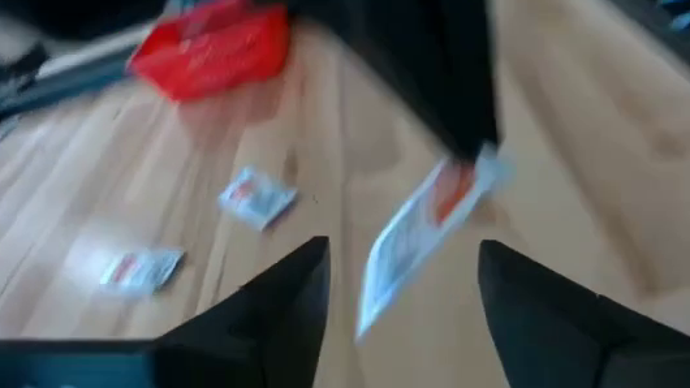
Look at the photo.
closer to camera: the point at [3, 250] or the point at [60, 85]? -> point at [3, 250]
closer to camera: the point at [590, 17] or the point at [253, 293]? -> point at [253, 293]
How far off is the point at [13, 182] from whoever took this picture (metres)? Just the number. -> 0.472
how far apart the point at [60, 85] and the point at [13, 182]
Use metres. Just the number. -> 0.198
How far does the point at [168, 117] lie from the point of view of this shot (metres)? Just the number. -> 0.464
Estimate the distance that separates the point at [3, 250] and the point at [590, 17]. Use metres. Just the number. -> 0.532
